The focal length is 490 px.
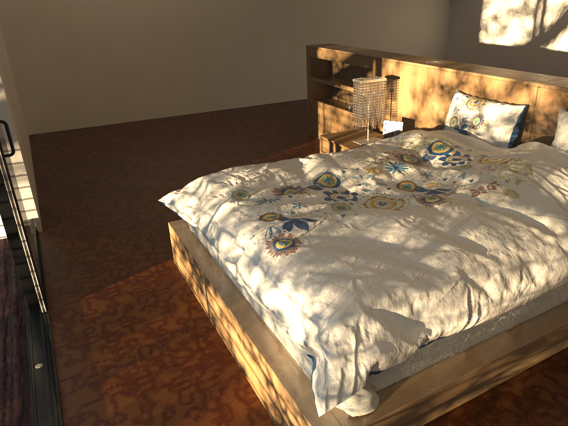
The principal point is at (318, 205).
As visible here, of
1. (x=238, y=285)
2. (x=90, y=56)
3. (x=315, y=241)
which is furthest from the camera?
(x=90, y=56)

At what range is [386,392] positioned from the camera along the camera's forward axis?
163 centimetres

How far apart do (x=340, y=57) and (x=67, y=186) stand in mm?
2723

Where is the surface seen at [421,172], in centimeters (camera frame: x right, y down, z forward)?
(56, -18, 263)

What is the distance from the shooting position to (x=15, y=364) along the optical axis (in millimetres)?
2160

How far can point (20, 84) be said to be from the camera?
556cm

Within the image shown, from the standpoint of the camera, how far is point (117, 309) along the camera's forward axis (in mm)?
2544

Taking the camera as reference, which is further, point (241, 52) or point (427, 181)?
point (241, 52)

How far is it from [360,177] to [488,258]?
0.93 m

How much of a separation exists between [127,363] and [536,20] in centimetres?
704

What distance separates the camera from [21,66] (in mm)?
5497

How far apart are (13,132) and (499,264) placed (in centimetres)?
299

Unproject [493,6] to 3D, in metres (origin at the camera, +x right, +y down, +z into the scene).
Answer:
(2.69, -3.05, 7.53)

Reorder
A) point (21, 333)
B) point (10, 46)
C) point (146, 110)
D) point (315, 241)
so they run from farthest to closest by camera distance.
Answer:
point (146, 110)
point (10, 46)
point (21, 333)
point (315, 241)

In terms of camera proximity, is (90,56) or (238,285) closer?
(238,285)

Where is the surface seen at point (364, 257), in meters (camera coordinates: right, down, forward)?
(0.17, 0.19, 1.80)

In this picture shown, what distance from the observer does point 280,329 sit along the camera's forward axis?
5.98 feet

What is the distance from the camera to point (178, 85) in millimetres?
6437

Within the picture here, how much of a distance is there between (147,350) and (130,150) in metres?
3.35

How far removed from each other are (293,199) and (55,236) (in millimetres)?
1954

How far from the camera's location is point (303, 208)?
222 cm

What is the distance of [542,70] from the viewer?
705cm

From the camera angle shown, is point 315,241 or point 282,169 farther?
point 282,169
